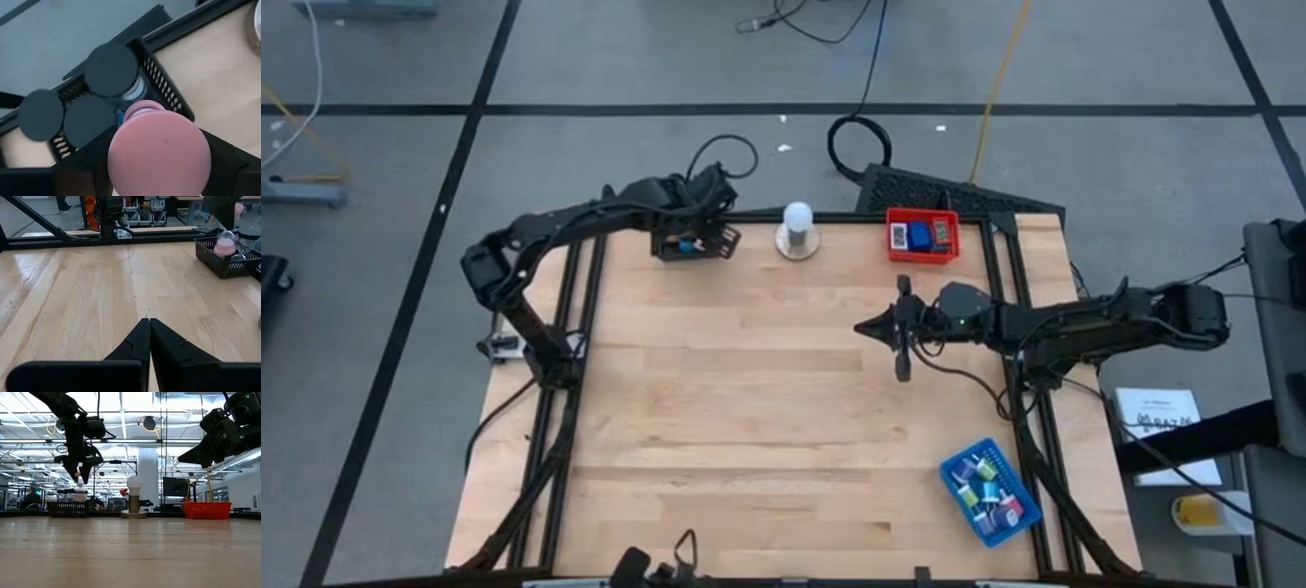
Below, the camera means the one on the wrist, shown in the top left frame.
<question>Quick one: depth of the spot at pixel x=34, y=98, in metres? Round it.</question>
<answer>0.16m</answer>
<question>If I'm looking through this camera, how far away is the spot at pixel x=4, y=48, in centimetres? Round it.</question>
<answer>138cm</answer>
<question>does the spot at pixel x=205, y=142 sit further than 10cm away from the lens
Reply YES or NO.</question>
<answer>NO</answer>
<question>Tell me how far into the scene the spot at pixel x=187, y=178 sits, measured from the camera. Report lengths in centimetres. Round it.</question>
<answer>7cm</answer>
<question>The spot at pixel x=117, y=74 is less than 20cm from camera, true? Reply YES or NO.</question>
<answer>YES</answer>
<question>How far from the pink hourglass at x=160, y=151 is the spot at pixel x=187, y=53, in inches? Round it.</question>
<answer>8in</answer>
